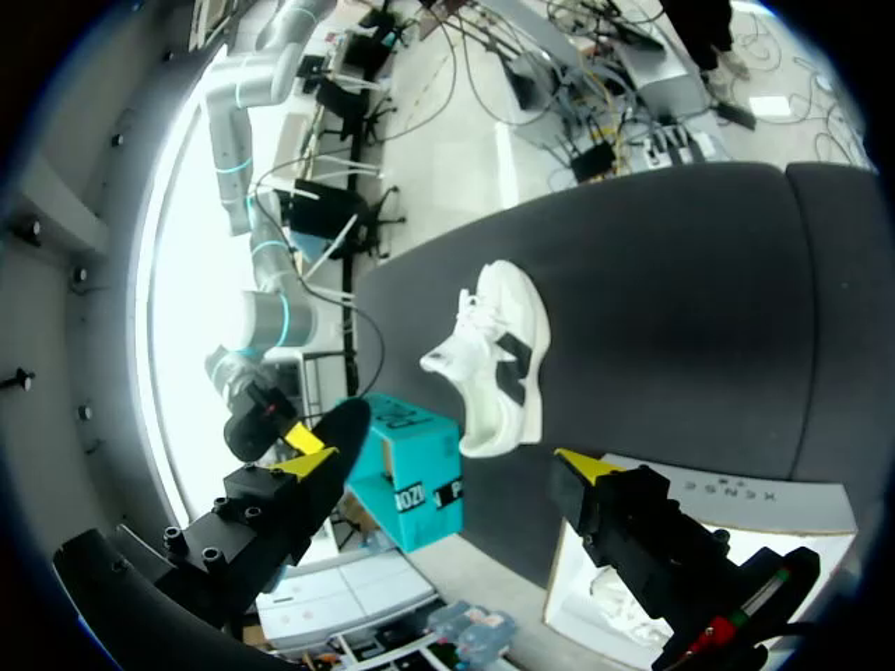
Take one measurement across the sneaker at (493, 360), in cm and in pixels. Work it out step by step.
Actual size ≈ 25.6 cm
Edges: (461, 291), (533, 443)
Size in the image = sqrt((533 - 461)^2 + (443 - 291)^2) = 168 px
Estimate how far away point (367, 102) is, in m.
2.48
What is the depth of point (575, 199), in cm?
35.3
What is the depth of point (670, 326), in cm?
26.9
